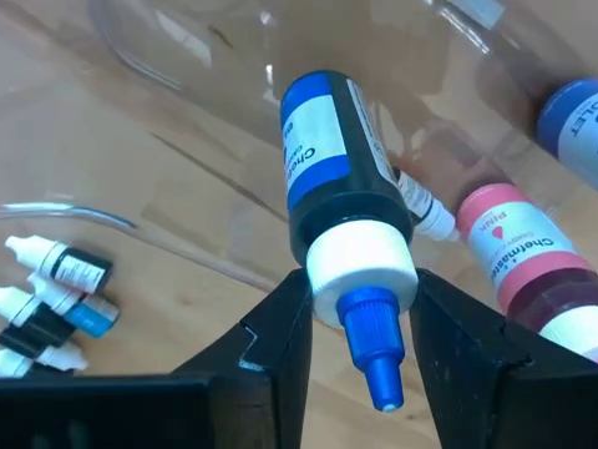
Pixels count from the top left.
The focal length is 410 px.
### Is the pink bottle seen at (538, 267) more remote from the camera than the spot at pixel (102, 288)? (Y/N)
N

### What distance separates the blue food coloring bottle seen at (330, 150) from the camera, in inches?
About 4.6 in

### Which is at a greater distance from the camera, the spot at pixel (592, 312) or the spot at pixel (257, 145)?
The spot at pixel (257, 145)

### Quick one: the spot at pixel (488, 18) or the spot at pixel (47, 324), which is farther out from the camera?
The spot at pixel (47, 324)

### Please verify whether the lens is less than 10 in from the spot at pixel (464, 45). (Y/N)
Y

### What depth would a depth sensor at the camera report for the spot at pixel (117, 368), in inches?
About 10.8 in

